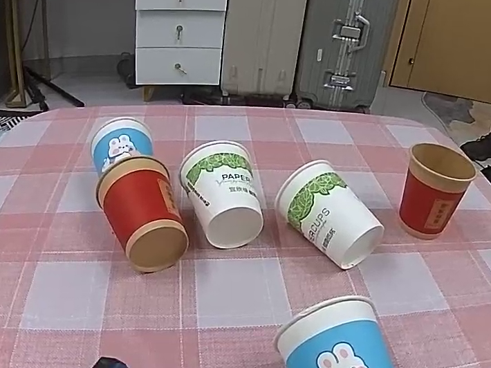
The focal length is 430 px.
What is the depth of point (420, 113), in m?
2.220
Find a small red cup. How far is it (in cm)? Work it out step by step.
Pixel: (429, 171)
Opposite edges: (405, 186), (462, 197)
Size in pixels = √((462 − 405)² + (197 − 186)²) = 58 px
True size ≈ 6.0 cm
Distance = focal length × true size / size in pixels = 430 × 6.0 / 58 = 44.5 cm
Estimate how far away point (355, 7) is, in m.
1.557
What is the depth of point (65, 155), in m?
0.486
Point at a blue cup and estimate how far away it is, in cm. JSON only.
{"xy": [337, 355], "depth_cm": 25.0}
